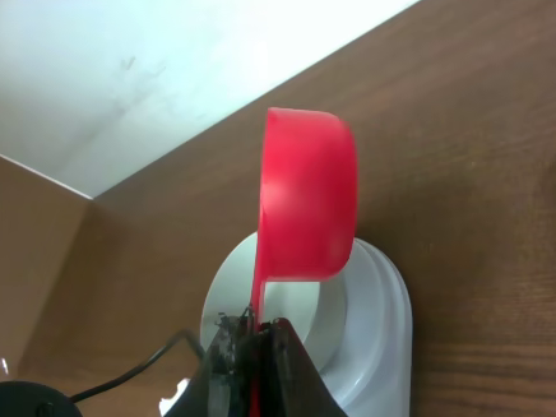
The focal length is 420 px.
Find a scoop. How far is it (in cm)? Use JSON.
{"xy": [306, 231], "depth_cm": 10.4}
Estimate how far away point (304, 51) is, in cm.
57.3
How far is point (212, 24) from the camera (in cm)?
56.5
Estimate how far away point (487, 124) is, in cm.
33.2
